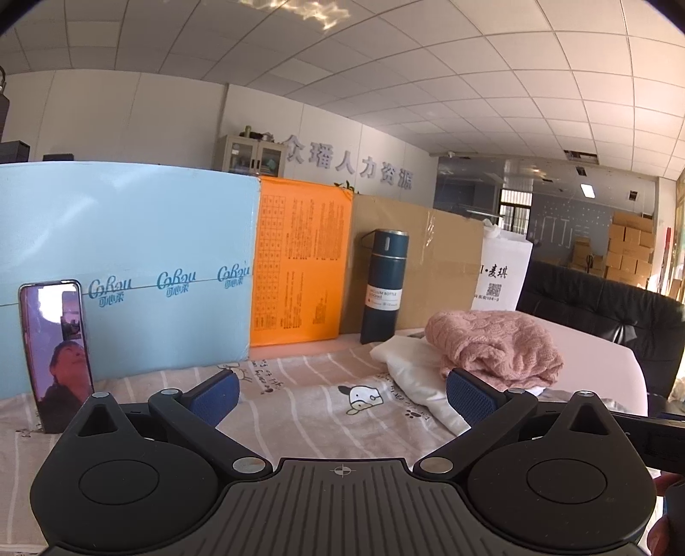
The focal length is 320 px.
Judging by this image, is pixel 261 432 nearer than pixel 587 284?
Yes

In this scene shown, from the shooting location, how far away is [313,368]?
0.492m

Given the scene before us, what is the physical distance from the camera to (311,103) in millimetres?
4095

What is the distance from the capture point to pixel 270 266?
1.703 ft

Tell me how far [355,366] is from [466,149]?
5.882 metres

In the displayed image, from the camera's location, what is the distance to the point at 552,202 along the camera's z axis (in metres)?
5.258

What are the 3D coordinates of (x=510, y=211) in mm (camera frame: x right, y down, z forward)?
(3354, -1672, 5708)

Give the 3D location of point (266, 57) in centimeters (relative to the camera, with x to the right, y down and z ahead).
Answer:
(-82.8, -252.2, 264.9)

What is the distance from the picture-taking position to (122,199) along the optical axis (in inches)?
10.76

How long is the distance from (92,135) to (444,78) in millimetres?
3996

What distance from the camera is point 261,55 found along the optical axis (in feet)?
8.513

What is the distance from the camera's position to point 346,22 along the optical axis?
6.334 feet

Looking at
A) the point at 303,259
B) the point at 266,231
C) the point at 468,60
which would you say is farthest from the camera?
the point at 468,60

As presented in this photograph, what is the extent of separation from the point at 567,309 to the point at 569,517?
1977 millimetres

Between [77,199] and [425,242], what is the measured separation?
0.647m

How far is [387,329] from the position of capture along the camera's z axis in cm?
59.8

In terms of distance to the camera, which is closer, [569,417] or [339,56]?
[569,417]

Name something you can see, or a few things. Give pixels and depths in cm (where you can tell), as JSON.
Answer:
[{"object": "pink knit sweater", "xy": [497, 347], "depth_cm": 37.7}, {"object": "dark blue bottle", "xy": [384, 285], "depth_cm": 57.4}, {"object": "phone", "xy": [58, 355]}]
